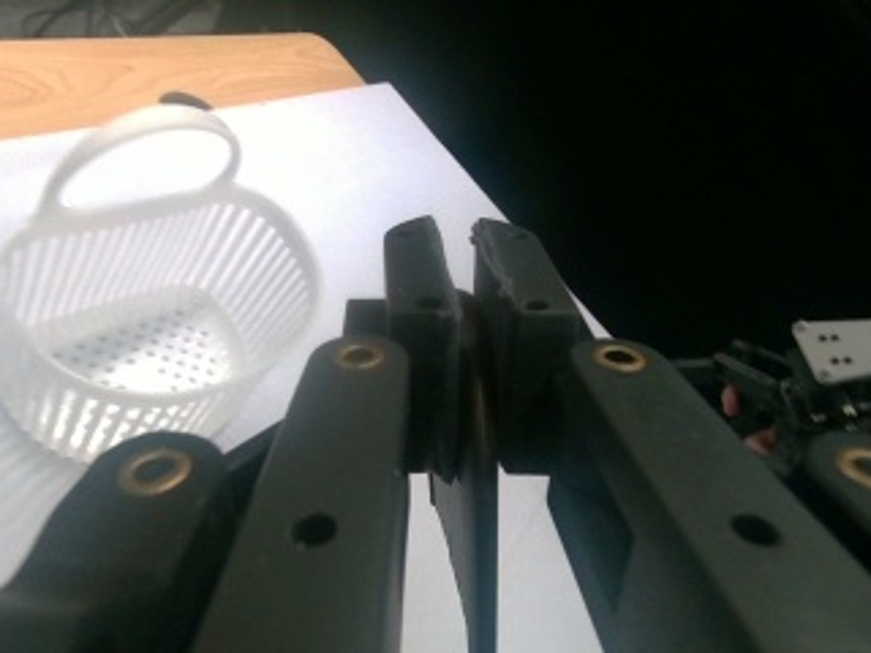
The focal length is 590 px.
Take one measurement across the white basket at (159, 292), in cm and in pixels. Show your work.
Physical span ~ 14.5 cm
Edge pixels: (27, 432), (235, 184)
Span in pixels = sqrt((235 - 27)**2 + (432 - 184)**2) = 324 px
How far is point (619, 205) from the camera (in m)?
1.213
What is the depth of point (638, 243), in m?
1.234
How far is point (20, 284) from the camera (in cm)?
24.4
